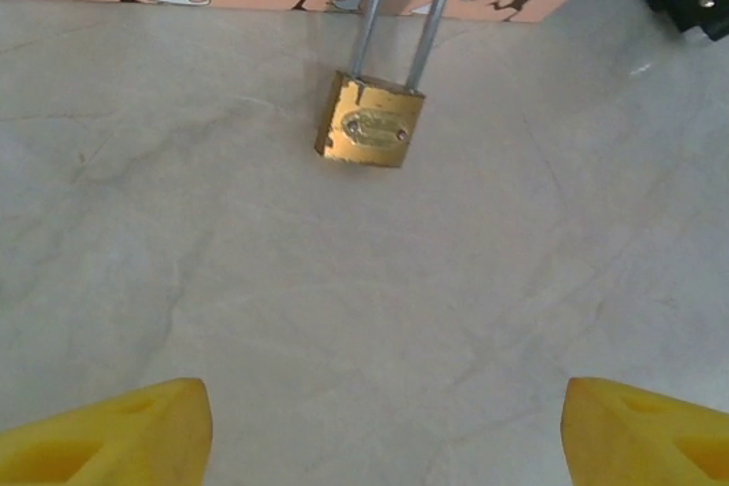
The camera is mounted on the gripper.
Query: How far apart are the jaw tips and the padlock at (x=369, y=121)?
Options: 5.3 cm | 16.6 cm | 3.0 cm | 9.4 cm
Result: 9.4 cm
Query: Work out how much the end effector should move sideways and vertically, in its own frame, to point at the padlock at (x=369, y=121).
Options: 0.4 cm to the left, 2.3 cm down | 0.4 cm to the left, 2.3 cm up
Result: 0.4 cm to the left, 2.3 cm up
